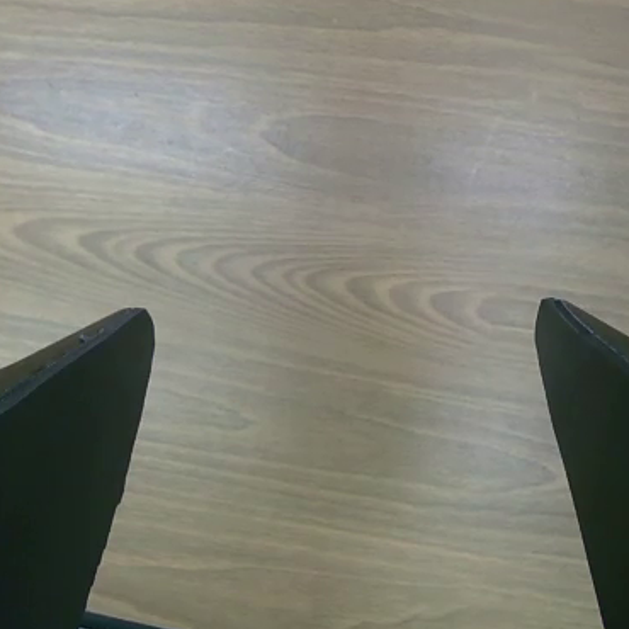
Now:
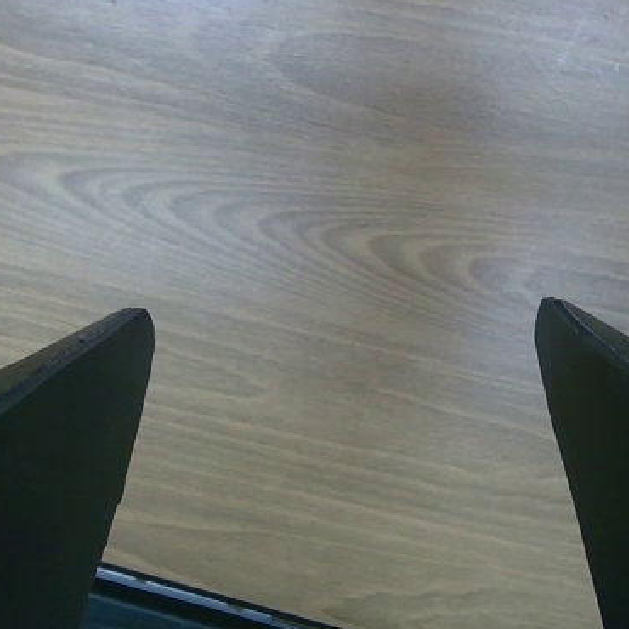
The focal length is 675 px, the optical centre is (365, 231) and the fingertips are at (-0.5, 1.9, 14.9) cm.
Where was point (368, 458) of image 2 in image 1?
[349, 482]
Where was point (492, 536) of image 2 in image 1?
[464, 552]
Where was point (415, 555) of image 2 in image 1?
[396, 578]
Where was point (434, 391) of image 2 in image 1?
[405, 414]
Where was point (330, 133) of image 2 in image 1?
[312, 193]
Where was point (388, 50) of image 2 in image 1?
[357, 127]
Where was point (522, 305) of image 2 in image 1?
[476, 331]
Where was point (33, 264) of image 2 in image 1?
[50, 316]
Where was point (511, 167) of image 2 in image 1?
[459, 215]
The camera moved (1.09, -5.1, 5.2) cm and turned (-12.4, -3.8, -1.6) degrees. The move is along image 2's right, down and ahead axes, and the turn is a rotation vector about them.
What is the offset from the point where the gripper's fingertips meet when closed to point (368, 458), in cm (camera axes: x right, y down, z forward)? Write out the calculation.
In image 1: (349, 482)
Lens distortion: small
With the camera's turn undone = (349, 482) rotated by (12.4, 3.8, 1.6) degrees = (389, 326)
Disparity in y = 326 − 458 = -132 px
Pixels from centre = 326 − 231 = 95 px
Depth = (focal length × move down − pixels from centre × move ahead) / disparity = (675 × (-5.1) − 95 × 5.2) / (-132) = (-3442.5 − 494) / (-132) = -3936.5 / (-132) = 29.8 cm
Right of the camera = (x − centre x) × depth / focal length = (368 − 365) × 29.8 / 675 = 0.1 cm
Down from the camera = (y − centre y) × depth / focal length = (458 − 231) × 29.8 / 675 = 10.0 cm
From the fingertips = (right, down, depth) − fingertips = (0.1, 10.0, 29.8) − (-0.5, 1.9, 14.9) = (0.6, 8.1, 14.9) cm
If I closed now, would that point be between the fingertips? no
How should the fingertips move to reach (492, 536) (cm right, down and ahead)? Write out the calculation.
In image 1: (464, 552)
Lens distortion: small
With the camera's turn undone = (464, 552) rotated by (12.4, 3.8, 1.6) degrees = (495, 393)
Disparity in y = 393 − 536 = -143 px
Pixels from centre = 393 − 231 = 162 px
Depth = (focal length × move down − pixels from centre × move ahead) / disparity = (675 × (-5.1) − 162 × 5.2) / (-143) = (-3442.5 − 842.4) / (-143) = -4284.9 / (-143) = 30.0 cm
Right of the camera ≈ 5.7 cm
Down from the camera ≈ 13.7 cm
From the fingertips = (right, down, depth) − fingertips = (5.7, 13.7, 30.0) − (-0.5, 1.9, 14.9) = (6.2, 11.8, 15.1) cm
If I closed now, would that point be between the fingertips? no
